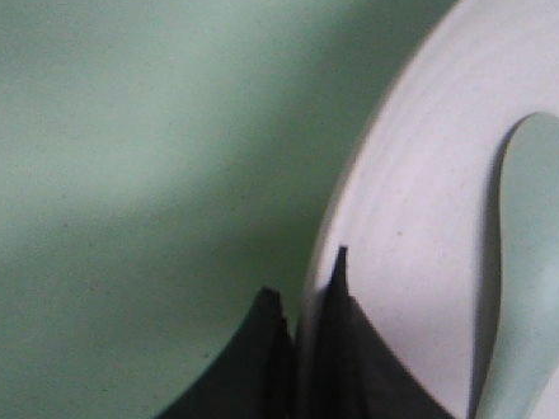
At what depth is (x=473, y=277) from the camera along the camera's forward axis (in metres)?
0.167

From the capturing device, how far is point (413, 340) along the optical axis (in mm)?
158

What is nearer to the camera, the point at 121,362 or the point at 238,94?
the point at 121,362

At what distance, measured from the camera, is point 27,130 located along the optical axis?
0.156 m

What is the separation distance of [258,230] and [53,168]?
0.057 metres

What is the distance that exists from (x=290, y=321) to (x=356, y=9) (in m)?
0.104

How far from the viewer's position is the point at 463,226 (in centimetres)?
16.2

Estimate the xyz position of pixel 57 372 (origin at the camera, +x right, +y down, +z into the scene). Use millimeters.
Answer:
(-53, 39, 154)

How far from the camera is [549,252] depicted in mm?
170

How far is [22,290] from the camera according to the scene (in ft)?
0.499

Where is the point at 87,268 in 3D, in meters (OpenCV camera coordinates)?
(-0.048, 0.015, 0.159)

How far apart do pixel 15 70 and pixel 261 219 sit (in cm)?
7.4

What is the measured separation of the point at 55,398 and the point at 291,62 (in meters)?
0.113

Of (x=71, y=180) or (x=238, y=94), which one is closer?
(x=71, y=180)

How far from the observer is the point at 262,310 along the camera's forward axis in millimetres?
112

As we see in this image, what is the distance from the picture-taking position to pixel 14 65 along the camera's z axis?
0.510 ft

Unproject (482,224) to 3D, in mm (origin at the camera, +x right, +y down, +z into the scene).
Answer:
(55, 4, 166)

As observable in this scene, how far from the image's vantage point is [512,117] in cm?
16.7

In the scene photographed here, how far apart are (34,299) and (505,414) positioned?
0.423 feet

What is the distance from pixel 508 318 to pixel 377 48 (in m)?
0.096
